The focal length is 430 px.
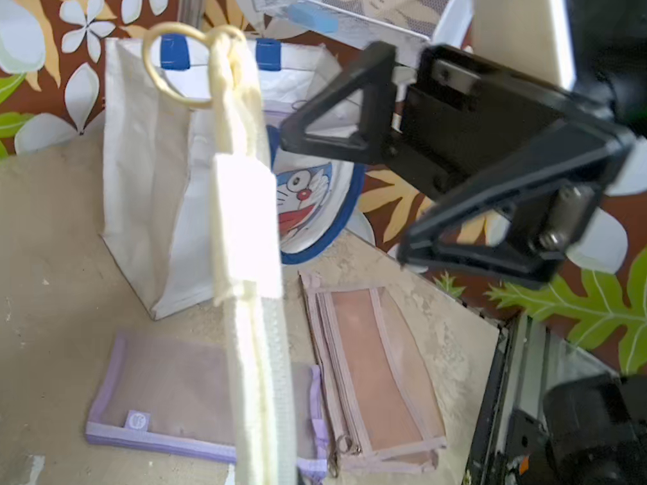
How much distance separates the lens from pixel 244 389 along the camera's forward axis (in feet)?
0.230

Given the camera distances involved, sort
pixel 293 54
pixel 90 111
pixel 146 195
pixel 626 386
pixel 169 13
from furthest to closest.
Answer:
pixel 169 13, pixel 90 111, pixel 293 54, pixel 146 195, pixel 626 386

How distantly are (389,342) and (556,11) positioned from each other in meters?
0.416

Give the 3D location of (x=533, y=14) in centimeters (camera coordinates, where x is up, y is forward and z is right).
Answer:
(8.5, 18.4, 8.2)

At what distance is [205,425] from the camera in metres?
0.402

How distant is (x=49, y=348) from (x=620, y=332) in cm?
74.6

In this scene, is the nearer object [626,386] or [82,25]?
[626,386]

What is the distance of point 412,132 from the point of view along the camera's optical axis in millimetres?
260

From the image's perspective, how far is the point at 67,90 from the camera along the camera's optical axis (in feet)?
2.075

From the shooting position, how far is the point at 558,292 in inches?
27.29

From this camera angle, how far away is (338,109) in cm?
26.0

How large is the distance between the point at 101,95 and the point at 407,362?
0.625 metres

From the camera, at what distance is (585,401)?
0.420m

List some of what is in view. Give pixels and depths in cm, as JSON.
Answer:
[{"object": "purple pouch", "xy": [174, 392], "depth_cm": 41.5}, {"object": "pink pouch", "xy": [375, 380], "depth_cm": 49.9}, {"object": "white canvas bag", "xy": [153, 199], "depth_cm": 44.8}]

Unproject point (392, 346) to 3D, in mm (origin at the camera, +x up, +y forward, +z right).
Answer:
(-120, 541, 79)

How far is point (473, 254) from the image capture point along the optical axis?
0.178 metres

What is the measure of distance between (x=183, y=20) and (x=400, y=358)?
663mm

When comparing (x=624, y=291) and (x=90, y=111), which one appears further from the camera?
(x=90, y=111)
